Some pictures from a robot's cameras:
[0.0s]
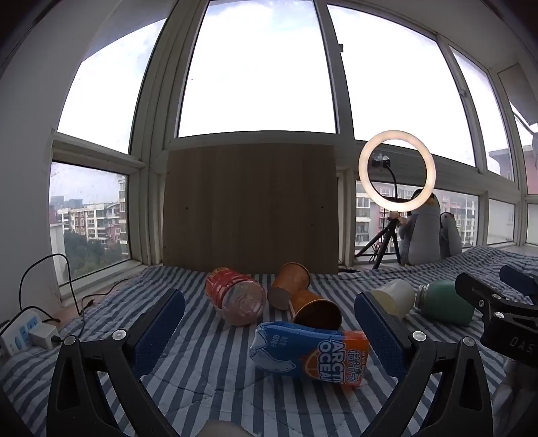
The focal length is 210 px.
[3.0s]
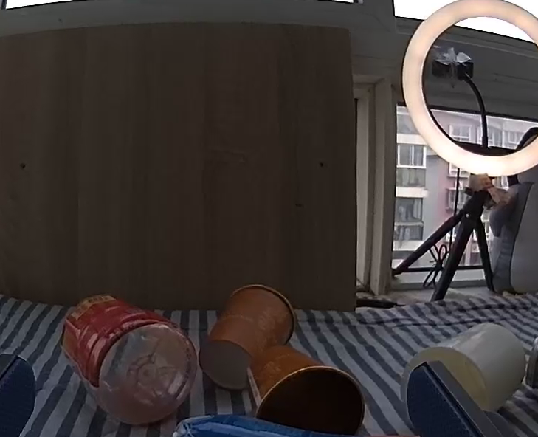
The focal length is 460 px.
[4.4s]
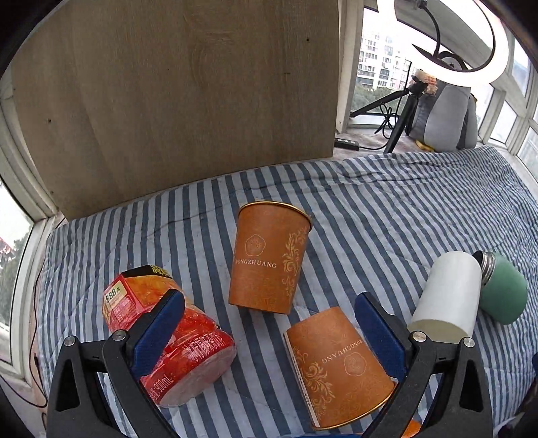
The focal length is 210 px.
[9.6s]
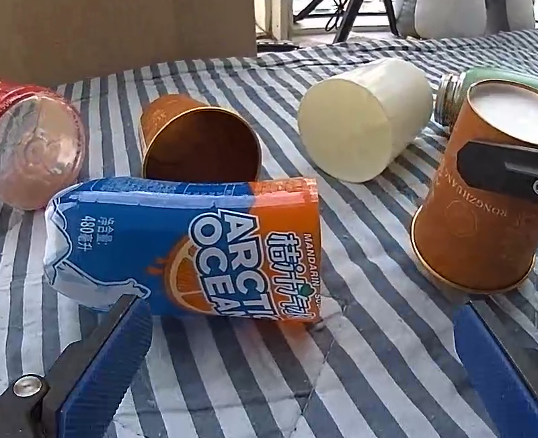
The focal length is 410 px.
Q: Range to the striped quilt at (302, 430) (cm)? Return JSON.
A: {"estimate_cm": 15.1}
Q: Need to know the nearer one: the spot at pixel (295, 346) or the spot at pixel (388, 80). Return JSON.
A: {"estimate": "spot at pixel (295, 346)"}
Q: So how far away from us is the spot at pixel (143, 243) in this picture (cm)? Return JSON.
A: {"estimate_cm": 16.4}
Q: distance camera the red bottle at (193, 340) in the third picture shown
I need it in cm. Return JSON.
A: {"estimate_cm": 10.8}
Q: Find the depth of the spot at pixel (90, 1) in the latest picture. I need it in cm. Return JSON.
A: {"estimate_cm": 44.0}
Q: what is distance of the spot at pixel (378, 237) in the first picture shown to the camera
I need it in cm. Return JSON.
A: {"estimate_cm": 63.4}
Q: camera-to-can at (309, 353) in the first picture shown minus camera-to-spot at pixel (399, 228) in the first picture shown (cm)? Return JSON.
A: {"estimate_cm": -48.0}
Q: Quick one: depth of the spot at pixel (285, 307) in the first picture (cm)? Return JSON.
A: {"estimate_cm": 36.8}
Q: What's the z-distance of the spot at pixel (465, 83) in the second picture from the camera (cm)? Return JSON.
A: {"estimate_cm": 63.0}
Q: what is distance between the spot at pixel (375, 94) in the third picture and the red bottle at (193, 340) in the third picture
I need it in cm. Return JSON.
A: {"estimate_cm": 54.7}
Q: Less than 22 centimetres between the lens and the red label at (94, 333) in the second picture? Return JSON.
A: {"estimate": false}
